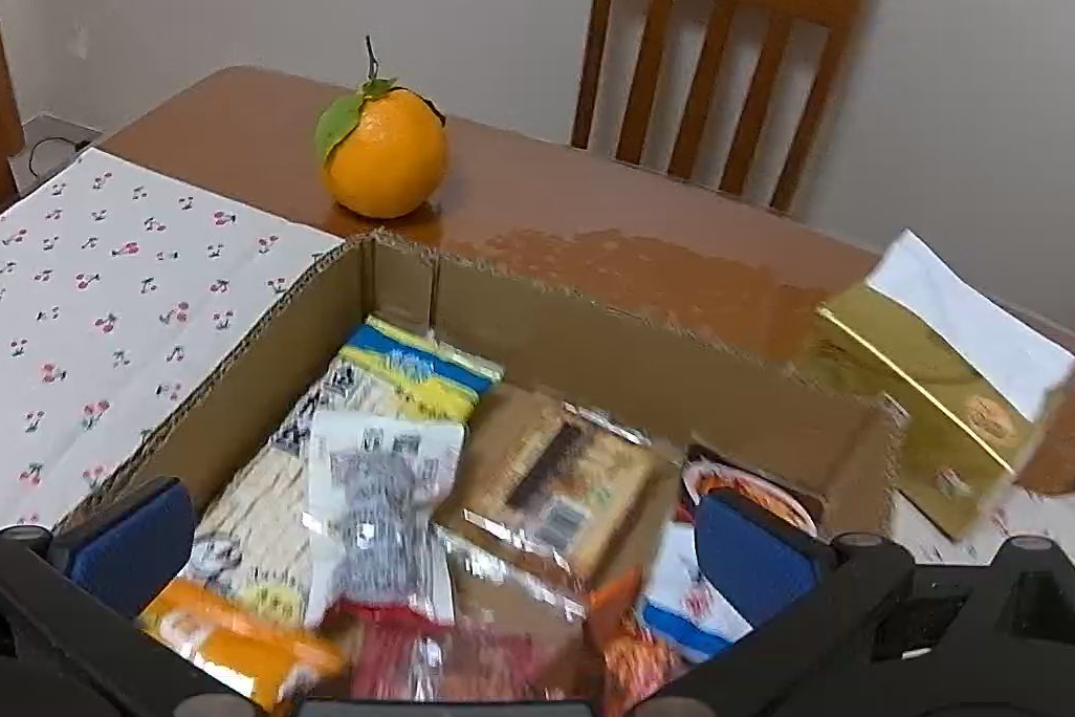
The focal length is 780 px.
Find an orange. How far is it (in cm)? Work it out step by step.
Position in the image: (382, 149)
Edges: (332, 105), (430, 195)
Span in the image = √((430 - 332)² + (195 - 105)²) = 133 px
Real span ≈ 8.0 cm
Distance = focal length × real span / span in the image = 780 × 8.0 / 133 = 46.9 cm
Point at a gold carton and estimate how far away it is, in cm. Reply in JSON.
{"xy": [965, 442], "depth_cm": 29.6}
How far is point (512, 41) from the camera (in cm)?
122.5
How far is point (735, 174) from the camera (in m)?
1.08
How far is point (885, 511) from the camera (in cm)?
25.0
